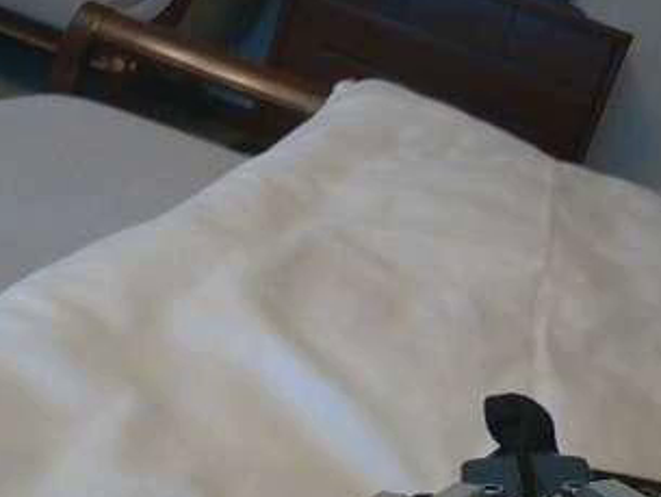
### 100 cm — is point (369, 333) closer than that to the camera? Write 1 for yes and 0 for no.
1

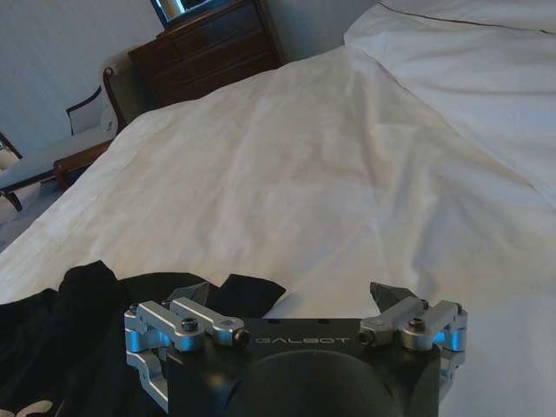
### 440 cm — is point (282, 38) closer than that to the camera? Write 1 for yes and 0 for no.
1

